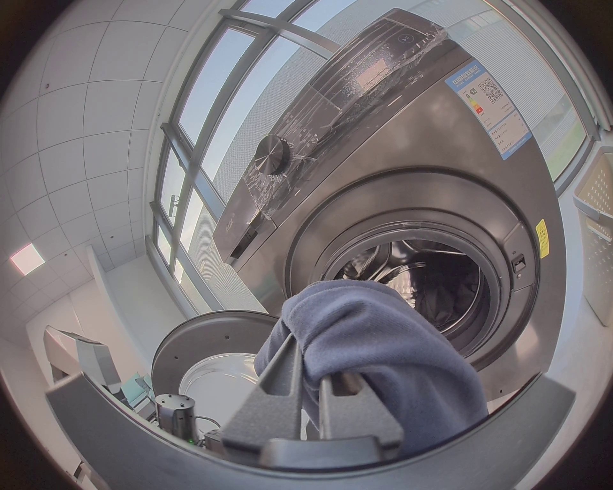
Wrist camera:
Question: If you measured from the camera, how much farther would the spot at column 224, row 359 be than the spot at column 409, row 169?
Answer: The front-to-back separation from the spot at column 409, row 169 back to the spot at column 224, row 359 is 104 mm.

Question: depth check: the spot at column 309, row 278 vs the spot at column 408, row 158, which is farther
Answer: Between the spot at column 309, row 278 and the spot at column 408, row 158, the greater distance from the camera belongs to the spot at column 309, row 278.

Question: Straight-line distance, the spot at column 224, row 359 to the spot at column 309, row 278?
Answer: A string stretched from the spot at column 224, row 359 to the spot at column 309, row 278 would measure 237 mm.

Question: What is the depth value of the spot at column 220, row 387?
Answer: Along the camera's viewing axis, the spot at column 220, row 387 is 238 mm out.

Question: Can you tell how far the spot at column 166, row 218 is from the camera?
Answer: The depth of the spot at column 166, row 218 is 2328 mm.

